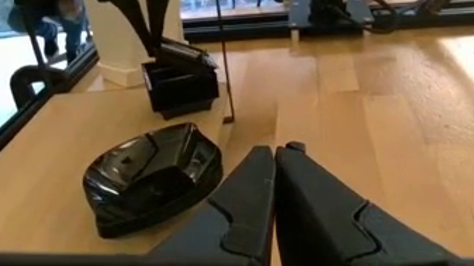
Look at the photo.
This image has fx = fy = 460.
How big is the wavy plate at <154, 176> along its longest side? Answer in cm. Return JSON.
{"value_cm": 10.5}
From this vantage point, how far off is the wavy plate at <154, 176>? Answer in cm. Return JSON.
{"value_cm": 32.7}
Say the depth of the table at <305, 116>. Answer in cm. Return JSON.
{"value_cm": 49.2}
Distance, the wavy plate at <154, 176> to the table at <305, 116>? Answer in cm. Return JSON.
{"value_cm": 21.6}
